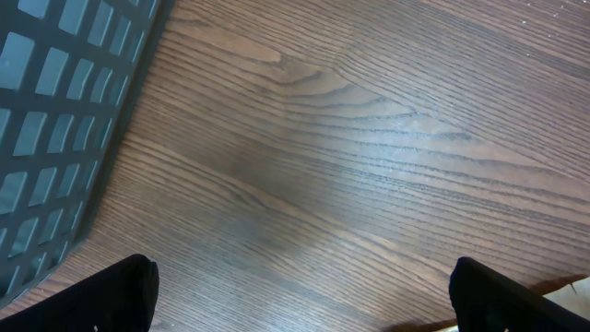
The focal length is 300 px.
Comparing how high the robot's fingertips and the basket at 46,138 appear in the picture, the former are lower.
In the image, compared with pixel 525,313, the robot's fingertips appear higher.
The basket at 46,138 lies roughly 17.5 cm from the fingertips.
